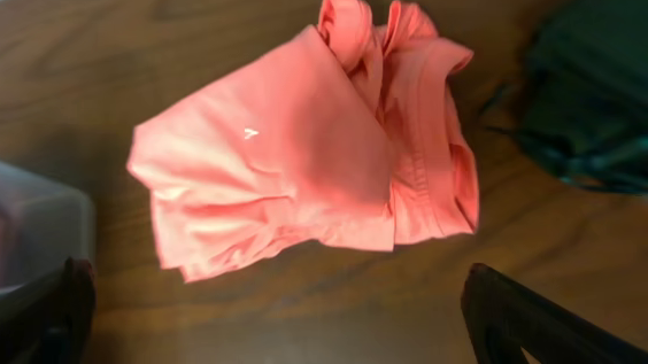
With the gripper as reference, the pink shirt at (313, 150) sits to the right.
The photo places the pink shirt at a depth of 8.1 inches.
